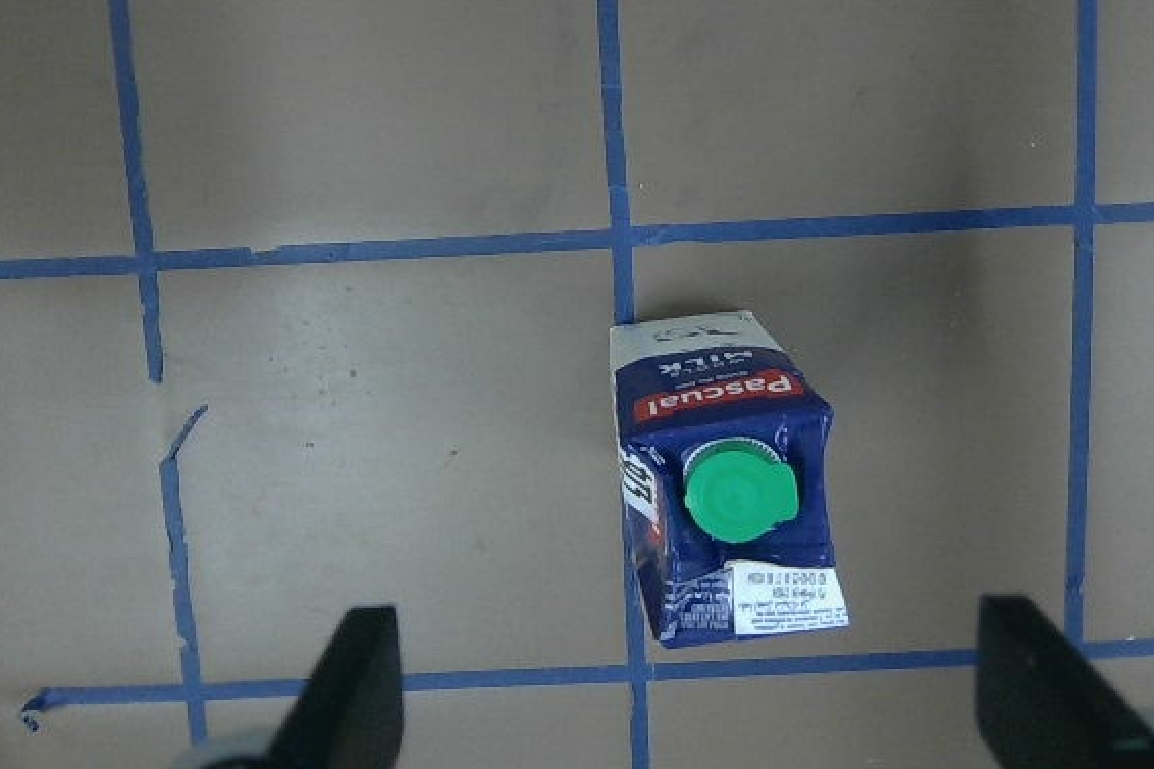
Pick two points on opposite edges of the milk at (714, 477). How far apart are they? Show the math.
Actual span ≈ 7.2 cm
Endpoints: (623, 487), (822, 467)
Span in the image = √((822 - 623)² + (487 - 467)²) = 200 px
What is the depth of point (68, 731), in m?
0.53
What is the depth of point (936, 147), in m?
0.48
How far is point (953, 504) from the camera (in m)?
0.51
